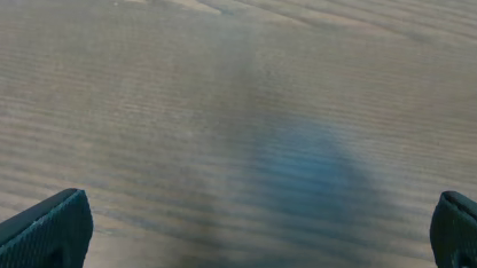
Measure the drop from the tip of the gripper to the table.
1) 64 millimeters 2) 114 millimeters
2
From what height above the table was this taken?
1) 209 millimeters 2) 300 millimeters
1
